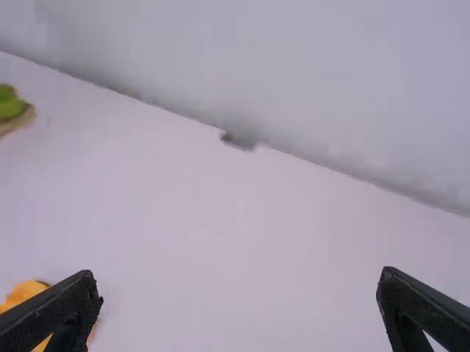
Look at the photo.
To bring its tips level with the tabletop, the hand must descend 233mm.
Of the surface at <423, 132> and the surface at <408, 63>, the surface at <423, 132> is lower.
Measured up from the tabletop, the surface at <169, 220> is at 0mm.
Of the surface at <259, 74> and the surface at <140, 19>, the surface at <140, 19> is higher.
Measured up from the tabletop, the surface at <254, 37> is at 163mm.
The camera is 326mm above the tabletop.
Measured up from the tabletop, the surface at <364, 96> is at 121mm.
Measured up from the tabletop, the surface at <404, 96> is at 136mm.
